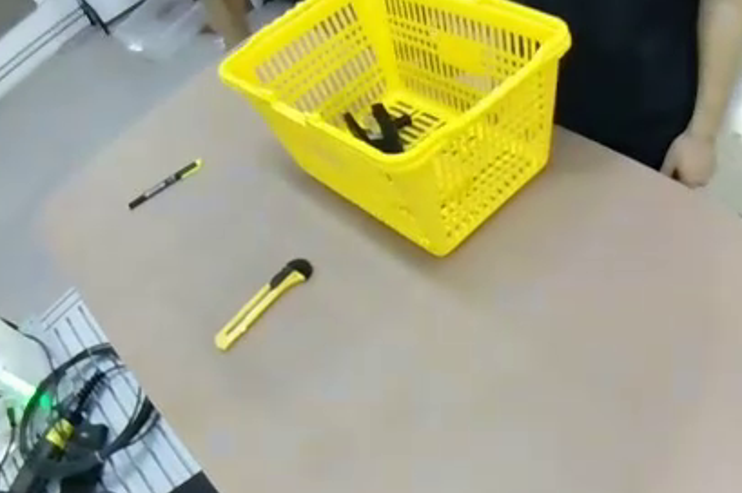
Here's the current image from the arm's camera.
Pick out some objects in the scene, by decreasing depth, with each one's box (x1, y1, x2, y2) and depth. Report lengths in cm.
1. black clamp: [343, 103, 414, 154], 81.1 cm
2. yellow utility knife: [214, 259, 314, 352], 76.6 cm

